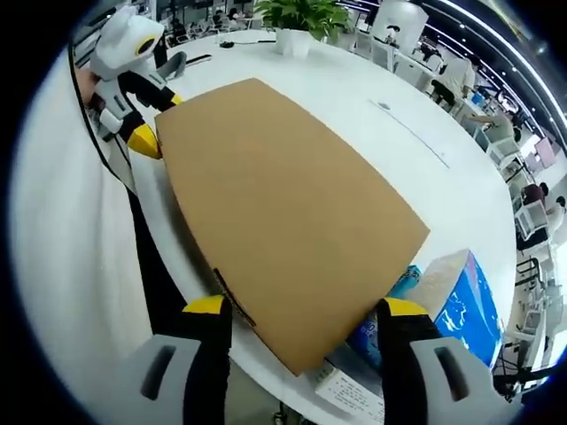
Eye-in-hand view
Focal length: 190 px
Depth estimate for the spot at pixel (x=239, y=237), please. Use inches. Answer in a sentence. The z-distance from the camera to the spot at pixel (x=239, y=237) is 4.4 inches.
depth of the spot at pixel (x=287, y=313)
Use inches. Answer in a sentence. Looking through the camera, the spot at pixel (x=287, y=313) is about 3.7 inches away.
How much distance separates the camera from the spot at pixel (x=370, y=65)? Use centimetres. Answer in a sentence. Seen from the camera, the spot at pixel (x=370, y=65) lies at a depth of 68.7 centimetres.
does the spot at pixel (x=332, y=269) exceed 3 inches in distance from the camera yes
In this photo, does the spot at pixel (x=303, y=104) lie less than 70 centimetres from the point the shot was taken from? yes
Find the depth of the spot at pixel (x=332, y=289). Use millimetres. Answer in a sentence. Looking through the camera, the spot at pixel (x=332, y=289) is about 100 millimetres away.
